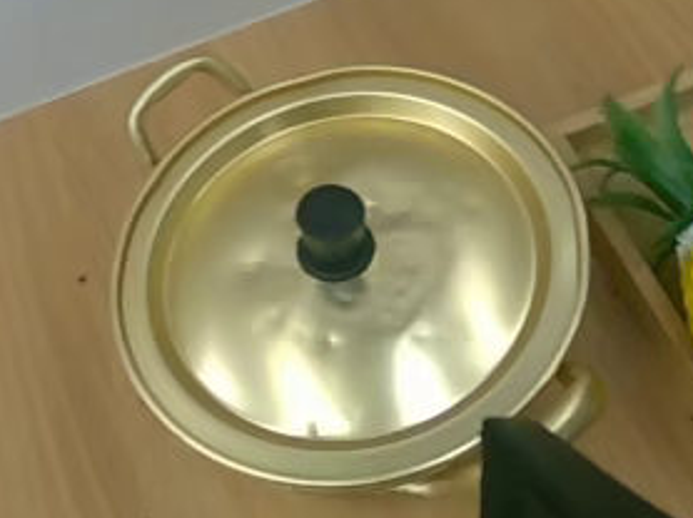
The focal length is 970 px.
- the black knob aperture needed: 2.4 cm
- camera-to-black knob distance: 32.2 cm
